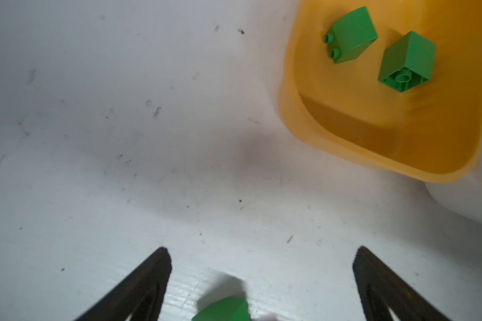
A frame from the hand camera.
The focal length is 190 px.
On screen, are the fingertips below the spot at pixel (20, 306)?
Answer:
no
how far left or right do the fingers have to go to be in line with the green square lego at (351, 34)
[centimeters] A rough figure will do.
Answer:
9 cm right
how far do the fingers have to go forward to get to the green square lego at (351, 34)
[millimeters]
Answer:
143 mm
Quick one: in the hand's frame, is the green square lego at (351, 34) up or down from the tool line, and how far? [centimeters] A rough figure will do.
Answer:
9 cm up
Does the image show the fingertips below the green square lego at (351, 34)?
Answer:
yes
